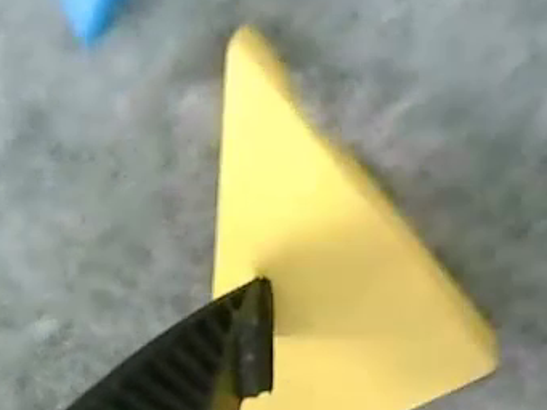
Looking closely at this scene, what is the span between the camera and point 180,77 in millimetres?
112

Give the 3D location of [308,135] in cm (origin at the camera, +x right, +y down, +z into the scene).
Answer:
(0.5, -1.1, 11.0)

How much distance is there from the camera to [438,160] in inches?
4.41

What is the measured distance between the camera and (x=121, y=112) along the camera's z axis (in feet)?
0.385

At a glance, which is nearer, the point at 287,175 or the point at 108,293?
the point at 287,175

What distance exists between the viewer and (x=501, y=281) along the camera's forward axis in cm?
12.1

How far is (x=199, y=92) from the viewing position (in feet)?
0.371

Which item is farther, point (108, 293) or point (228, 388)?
point (108, 293)

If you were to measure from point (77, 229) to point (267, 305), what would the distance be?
3.7 centimetres

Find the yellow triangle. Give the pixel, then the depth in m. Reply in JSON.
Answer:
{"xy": [316, 285], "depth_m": 0.120}

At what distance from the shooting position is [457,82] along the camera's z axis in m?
0.106

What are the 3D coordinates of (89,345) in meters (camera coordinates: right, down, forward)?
(-0.035, 0.027, 0.142)

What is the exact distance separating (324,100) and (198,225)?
3.2 cm

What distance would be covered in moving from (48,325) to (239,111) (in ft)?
0.198

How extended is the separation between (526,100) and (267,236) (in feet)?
0.150

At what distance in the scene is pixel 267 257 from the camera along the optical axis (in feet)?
0.391

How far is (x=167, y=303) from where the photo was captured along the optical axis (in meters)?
0.134
